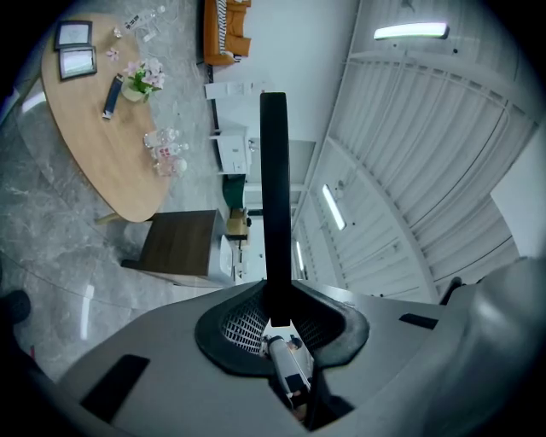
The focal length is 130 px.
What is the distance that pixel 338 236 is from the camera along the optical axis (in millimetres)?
2937

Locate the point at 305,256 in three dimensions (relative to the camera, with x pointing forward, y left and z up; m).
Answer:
(4.631, -1.110, -1.439)

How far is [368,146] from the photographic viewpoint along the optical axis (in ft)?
5.88

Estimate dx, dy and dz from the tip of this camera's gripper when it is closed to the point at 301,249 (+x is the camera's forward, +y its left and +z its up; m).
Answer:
(4.727, -0.975, -1.170)

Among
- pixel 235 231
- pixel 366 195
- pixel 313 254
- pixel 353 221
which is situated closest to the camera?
pixel 366 195

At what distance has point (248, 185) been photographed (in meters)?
4.02

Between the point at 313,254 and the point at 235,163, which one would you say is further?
the point at 313,254

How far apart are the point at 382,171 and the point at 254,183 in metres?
3.44

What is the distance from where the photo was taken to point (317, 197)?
4.00 meters

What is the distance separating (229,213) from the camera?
13.129ft

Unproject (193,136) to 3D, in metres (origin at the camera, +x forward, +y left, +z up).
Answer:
(1.612, 1.296, 1.271)

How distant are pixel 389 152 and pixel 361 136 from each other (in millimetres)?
738

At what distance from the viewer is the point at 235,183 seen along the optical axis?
10.921ft

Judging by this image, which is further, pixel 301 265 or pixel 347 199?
pixel 301 265

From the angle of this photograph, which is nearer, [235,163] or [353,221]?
[353,221]

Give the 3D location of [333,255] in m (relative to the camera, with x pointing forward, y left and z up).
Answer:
(2.970, -1.412, -0.933)

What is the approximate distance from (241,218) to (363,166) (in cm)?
351.9

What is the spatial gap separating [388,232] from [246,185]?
12.485 feet

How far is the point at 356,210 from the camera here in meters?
2.29

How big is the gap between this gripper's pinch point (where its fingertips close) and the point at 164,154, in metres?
0.82

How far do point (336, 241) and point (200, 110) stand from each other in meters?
3.96

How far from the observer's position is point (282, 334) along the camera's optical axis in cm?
330.9

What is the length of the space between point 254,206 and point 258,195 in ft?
1.64

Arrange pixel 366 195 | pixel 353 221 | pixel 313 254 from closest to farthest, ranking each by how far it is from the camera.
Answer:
1. pixel 366 195
2. pixel 353 221
3. pixel 313 254

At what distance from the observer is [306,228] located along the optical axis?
4962mm

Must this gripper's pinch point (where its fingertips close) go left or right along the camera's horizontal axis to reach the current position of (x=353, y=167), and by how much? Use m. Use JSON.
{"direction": "right", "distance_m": 1.371}

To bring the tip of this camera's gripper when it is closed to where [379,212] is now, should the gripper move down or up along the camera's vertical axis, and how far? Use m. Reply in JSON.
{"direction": "up", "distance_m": 0.136}
